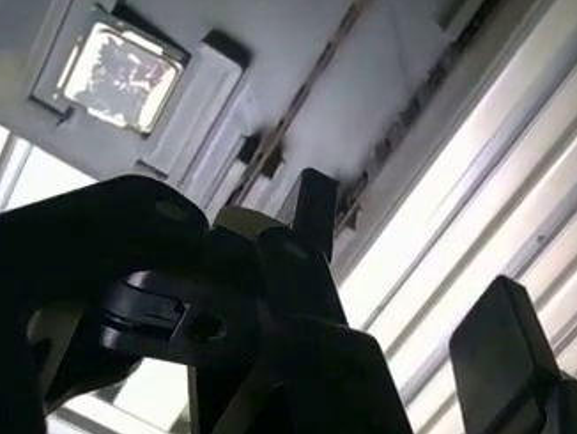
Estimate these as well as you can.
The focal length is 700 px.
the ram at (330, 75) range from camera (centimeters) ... 26
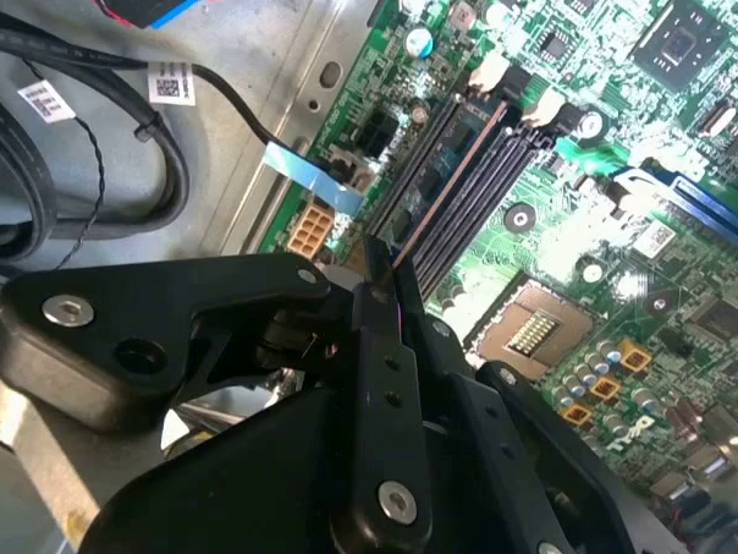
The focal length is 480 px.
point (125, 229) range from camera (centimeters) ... 19
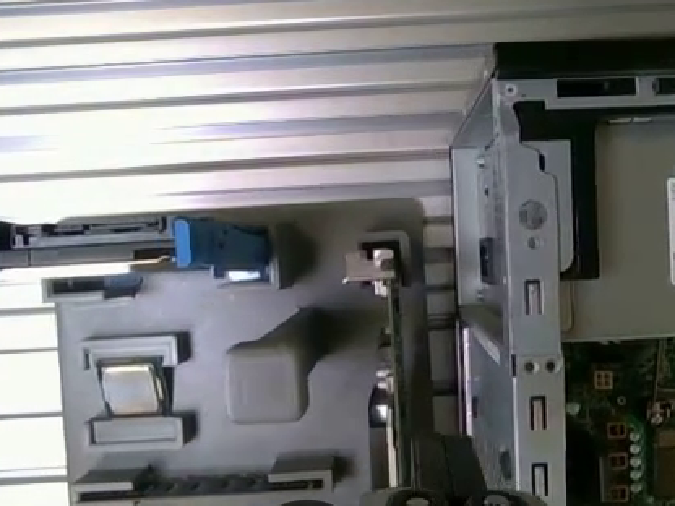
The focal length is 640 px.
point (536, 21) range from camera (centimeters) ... 37
